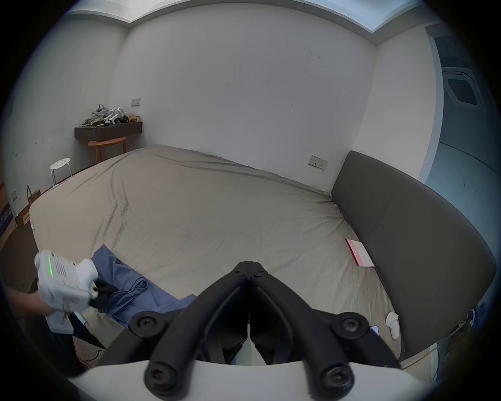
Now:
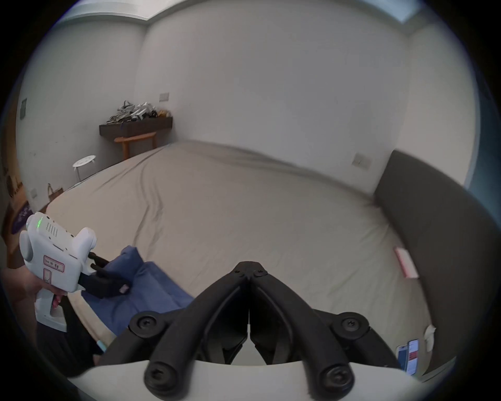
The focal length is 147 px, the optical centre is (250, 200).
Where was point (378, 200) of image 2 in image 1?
[334, 197]
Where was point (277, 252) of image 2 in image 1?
[219, 240]
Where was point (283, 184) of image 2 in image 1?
[237, 184]
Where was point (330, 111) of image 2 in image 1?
[286, 116]
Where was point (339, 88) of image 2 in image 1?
[297, 95]
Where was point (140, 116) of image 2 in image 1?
[112, 121]
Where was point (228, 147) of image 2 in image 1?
[192, 151]
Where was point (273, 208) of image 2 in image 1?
[222, 205]
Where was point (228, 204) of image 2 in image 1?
[182, 202]
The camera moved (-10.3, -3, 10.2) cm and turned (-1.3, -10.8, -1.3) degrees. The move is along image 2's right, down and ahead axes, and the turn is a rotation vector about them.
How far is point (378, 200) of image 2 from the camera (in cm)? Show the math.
In image 1: (334, 197)
Lens distortion: too large to triangulate
Estimated depth ≈ 96.6 cm
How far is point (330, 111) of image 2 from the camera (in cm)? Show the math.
In image 1: (286, 116)
Lens distortion: too large to triangulate
Estimated depth ≈ 94.2 cm
